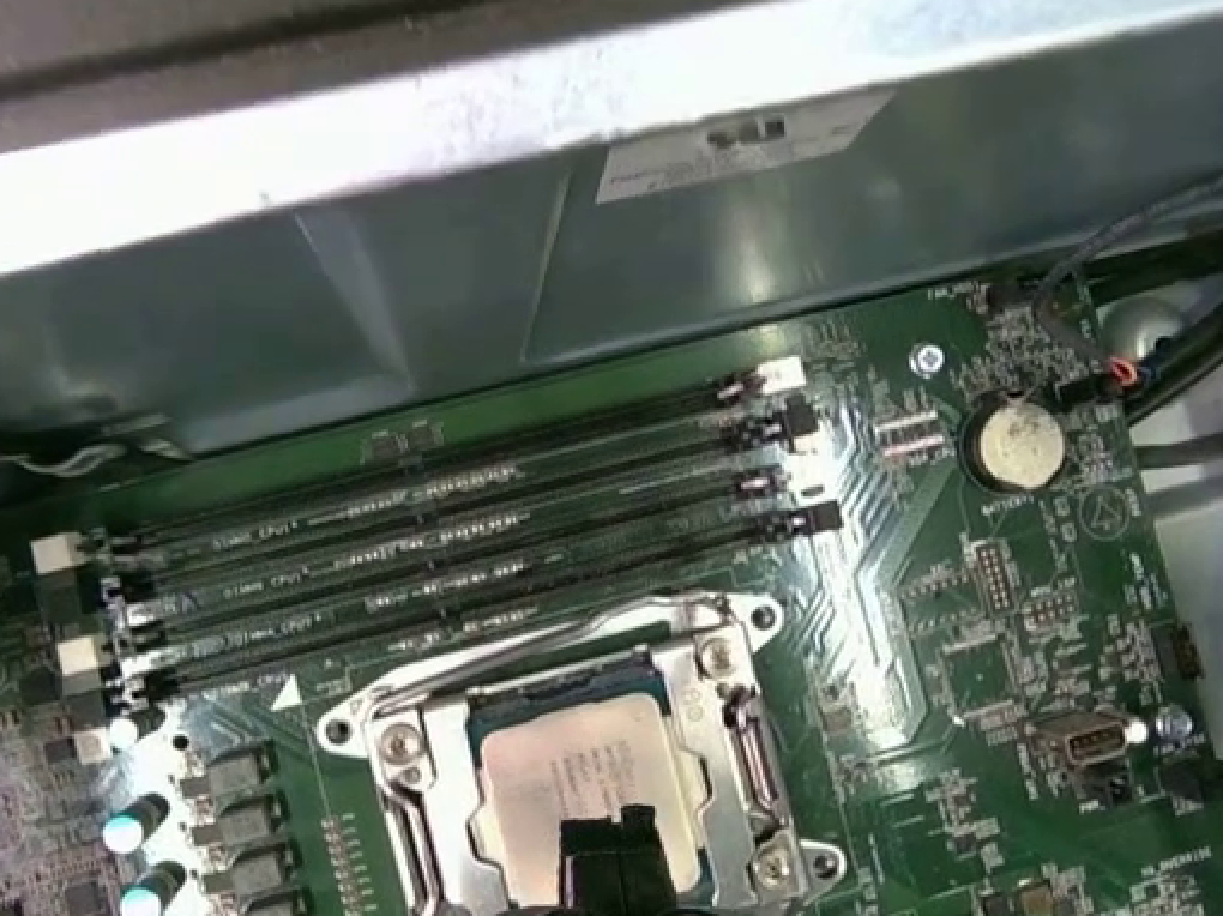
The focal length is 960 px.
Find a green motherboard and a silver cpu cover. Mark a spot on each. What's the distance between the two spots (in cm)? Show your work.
Green motherboard: pixel (888, 466), depth: about 21.4 cm
Silver cpu cover: pixel (483, 751), depth: about 19.6 cm
Gap across the image: about 10.8 cm
Depth gap = 21.4 - 19.6 = 1.8 cm
Total distance = sqrt(gap across the image^2 + depth gap^2) = sqrt(10.8^2 + 1.8^2) = 10.9 cm
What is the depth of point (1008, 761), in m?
0.213
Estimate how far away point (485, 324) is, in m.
0.151
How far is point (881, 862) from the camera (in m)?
0.209
